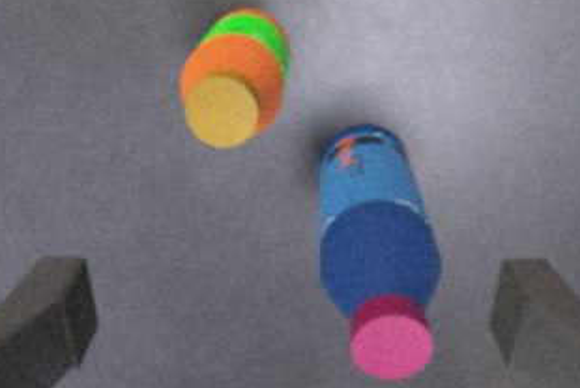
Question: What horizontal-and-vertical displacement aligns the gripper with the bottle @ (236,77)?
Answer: The offset is 1.0 in left and 0.6 in up.

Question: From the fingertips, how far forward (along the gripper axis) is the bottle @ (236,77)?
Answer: About 4.9 in.

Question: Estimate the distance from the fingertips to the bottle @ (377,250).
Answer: My estimate: 4.2 in.

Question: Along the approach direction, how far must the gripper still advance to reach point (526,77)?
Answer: Close to 8.7 in.

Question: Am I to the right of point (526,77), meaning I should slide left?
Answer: nope

